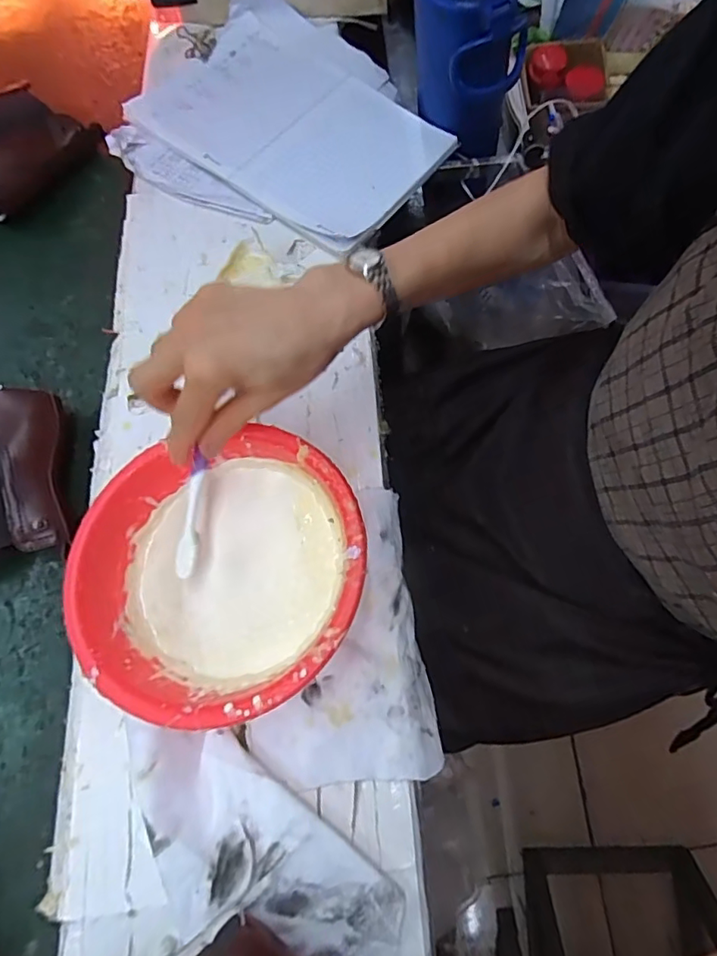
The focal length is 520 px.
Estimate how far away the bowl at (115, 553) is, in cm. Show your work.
Opposite edges: (245, 426), (245, 723)
True size ≈ 21.7 cm
Apparent size = 723 - 426 = 297 px
Distance = focal length · true size / apparent size = 520 · 21.7 / 297 = 38.0 cm
